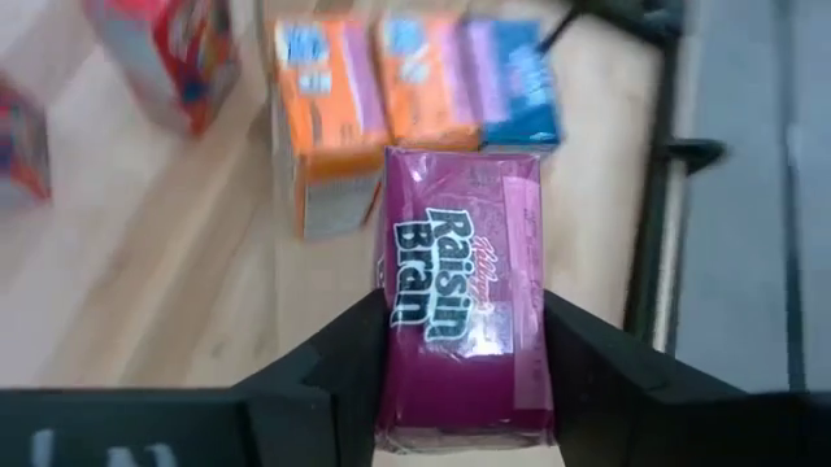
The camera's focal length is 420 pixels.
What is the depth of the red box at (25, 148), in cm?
28.7
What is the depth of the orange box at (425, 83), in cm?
20.0
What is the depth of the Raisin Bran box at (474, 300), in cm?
9.2
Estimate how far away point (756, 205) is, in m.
1.535
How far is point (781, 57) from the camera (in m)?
1.816
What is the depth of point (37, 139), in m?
0.284
